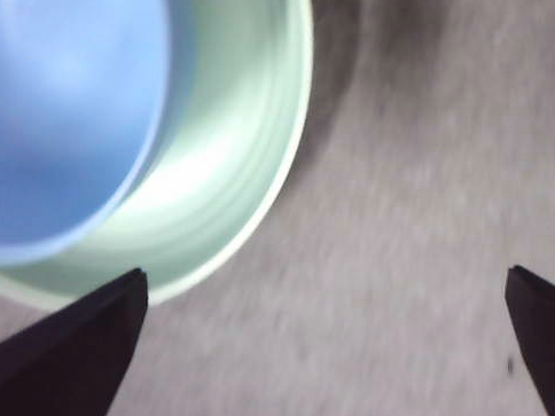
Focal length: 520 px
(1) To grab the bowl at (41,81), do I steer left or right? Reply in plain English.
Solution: The side of the gripper that the bowl at (41,81) is on is the left.
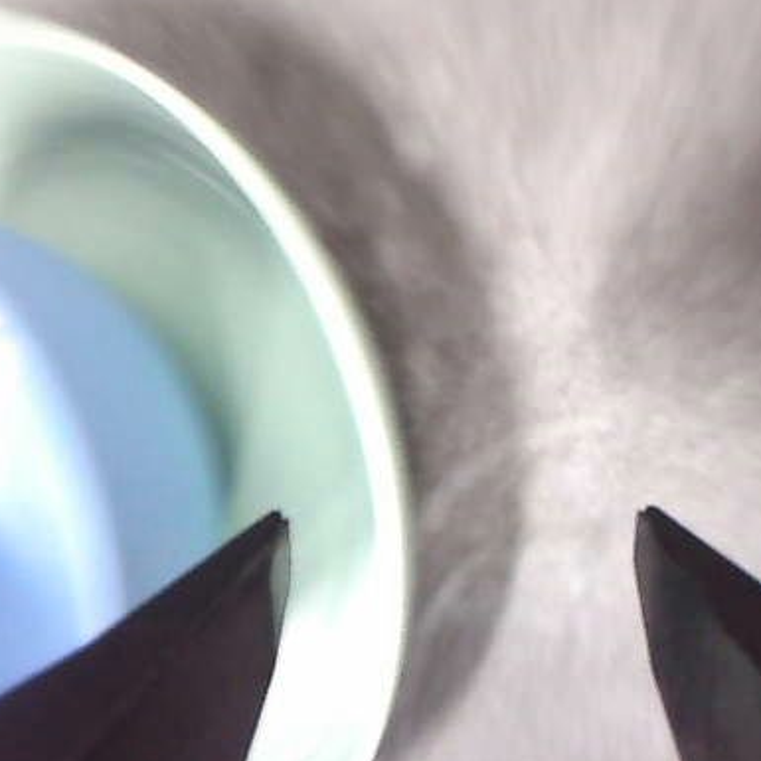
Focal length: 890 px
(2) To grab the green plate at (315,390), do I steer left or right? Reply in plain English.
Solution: The side of the gripper that the green plate at (315,390) is on is the left.
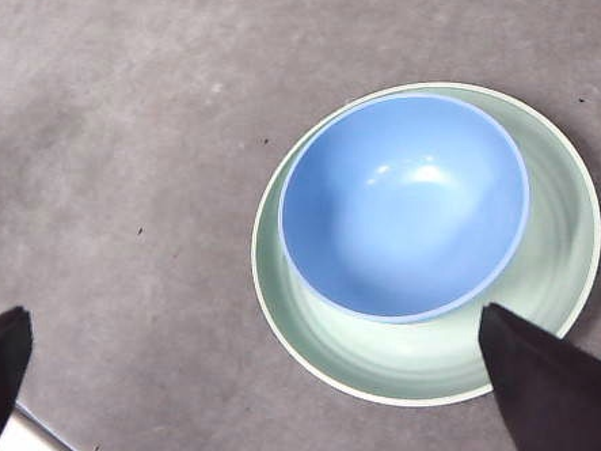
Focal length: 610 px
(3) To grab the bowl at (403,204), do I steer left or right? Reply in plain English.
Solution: The side of the gripper that the bowl at (403,204) is on is the right.
